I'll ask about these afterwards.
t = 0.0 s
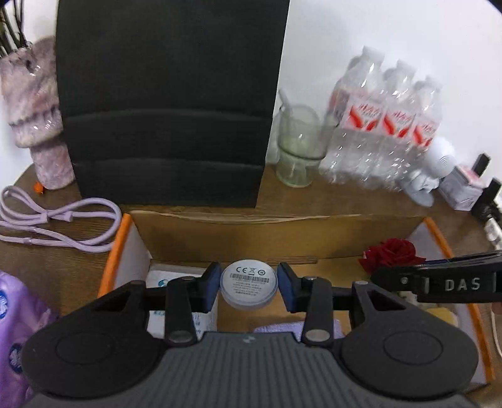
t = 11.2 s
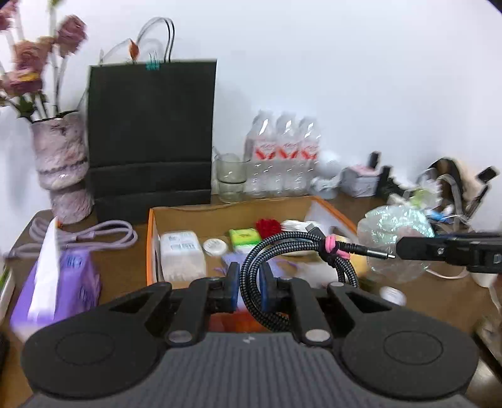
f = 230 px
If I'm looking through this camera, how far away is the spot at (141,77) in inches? approximately 13.6 inches
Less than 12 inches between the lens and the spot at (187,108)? no
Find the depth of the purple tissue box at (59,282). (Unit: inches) approximately 7.8 inches
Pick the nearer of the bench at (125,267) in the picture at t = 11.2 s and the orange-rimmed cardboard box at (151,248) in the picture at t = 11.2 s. the orange-rimmed cardboard box
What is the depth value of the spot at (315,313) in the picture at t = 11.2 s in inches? approximately 2.8 inches
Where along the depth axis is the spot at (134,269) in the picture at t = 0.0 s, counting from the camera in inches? approximately 7.1 inches
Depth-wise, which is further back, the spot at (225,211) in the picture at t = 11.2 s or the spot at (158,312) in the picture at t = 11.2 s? the spot at (225,211) in the picture at t = 11.2 s
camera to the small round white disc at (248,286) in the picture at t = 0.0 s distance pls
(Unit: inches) approximately 5.2 inches
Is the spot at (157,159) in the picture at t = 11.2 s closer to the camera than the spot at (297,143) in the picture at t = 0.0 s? no
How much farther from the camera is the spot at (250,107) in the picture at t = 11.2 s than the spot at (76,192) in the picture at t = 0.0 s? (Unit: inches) 9.9 inches
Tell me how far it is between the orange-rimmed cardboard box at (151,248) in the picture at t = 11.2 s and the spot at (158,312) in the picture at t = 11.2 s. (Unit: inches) approximately 9.5 inches
